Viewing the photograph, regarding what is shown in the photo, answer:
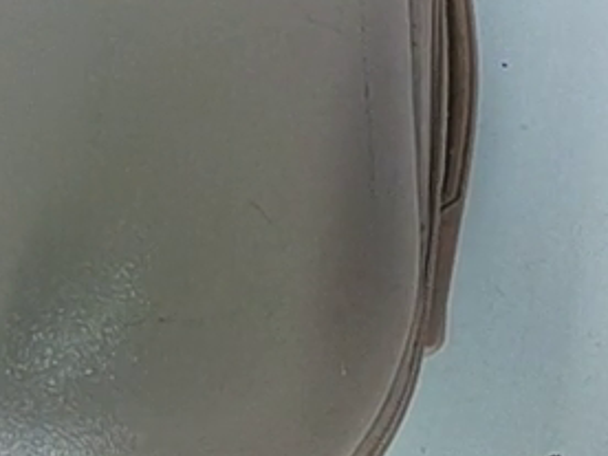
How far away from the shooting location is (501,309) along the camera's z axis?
0.337 m

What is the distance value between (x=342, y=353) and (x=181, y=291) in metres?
0.032

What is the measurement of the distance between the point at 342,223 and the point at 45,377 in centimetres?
5.7

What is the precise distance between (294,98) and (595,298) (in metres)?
0.253

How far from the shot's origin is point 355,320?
0.449ft

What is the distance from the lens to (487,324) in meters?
0.336

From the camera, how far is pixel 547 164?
354 mm

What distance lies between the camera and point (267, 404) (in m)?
0.127

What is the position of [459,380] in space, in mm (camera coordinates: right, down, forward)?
(70, 67, 330)

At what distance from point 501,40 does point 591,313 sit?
0.470 feet

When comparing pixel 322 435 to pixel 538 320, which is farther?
pixel 538 320

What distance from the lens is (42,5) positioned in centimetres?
13.3

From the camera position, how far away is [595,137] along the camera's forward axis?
35.6 centimetres

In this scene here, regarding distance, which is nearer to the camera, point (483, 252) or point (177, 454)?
point (177, 454)

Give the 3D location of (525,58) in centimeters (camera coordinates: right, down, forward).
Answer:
(11.5, -8.4, 37.1)

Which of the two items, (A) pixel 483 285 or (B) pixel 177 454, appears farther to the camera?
(A) pixel 483 285

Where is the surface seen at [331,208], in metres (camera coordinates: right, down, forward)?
(0.005, -0.003, 0.130)

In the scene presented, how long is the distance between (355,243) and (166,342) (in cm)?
3.8

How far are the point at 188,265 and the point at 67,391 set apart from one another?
0.029 m

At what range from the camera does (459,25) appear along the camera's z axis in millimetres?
278

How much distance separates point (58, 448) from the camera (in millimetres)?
120
